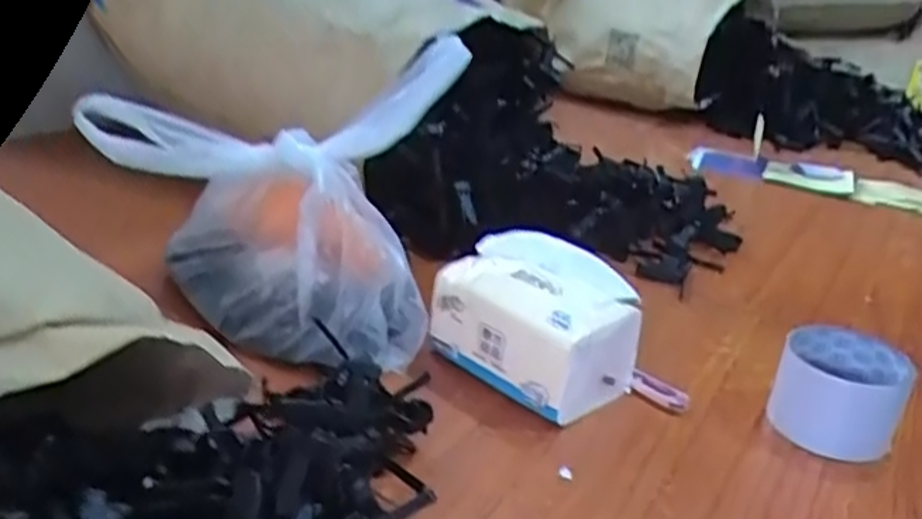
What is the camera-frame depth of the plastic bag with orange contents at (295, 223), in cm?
64.7
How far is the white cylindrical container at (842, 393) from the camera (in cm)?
59.9
